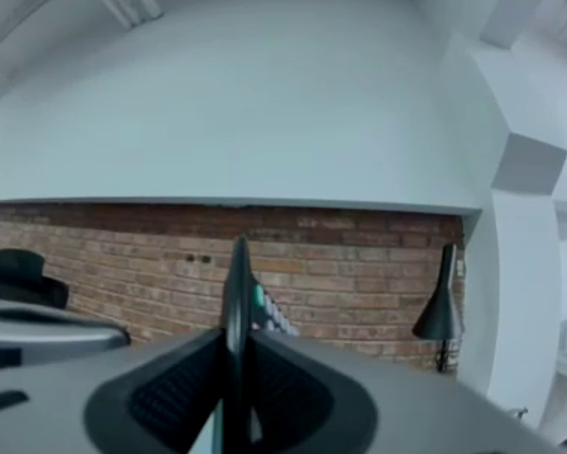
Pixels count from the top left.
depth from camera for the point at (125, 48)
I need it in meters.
0.958 m
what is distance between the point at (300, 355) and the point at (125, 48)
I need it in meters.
1.759 m
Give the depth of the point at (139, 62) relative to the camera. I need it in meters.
0.916 m
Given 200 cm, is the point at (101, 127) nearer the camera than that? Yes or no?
yes
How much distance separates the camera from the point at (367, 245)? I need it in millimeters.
847 mm
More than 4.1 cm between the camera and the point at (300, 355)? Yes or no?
yes
